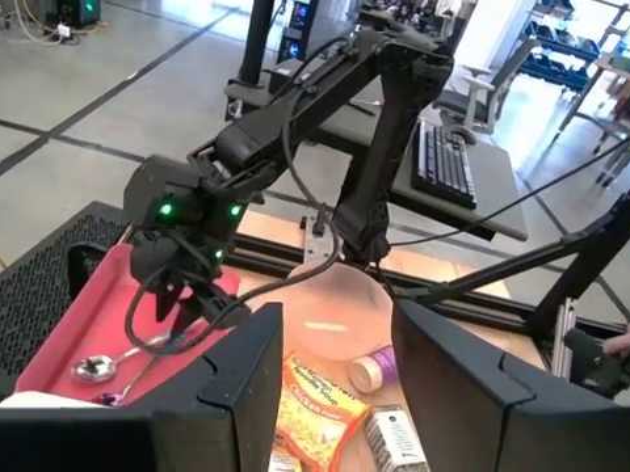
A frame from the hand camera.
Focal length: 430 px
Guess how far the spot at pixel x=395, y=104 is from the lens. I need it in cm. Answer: approximately 55.9 cm
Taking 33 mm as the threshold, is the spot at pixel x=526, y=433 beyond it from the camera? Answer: yep
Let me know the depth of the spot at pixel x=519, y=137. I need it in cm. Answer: approximately 464.1 cm
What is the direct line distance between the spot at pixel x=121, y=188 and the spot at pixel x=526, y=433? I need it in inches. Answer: approximately 96.5 in
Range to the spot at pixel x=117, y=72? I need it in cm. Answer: approximately 344.7 cm
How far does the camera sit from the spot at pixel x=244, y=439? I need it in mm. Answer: approximately 65 mm
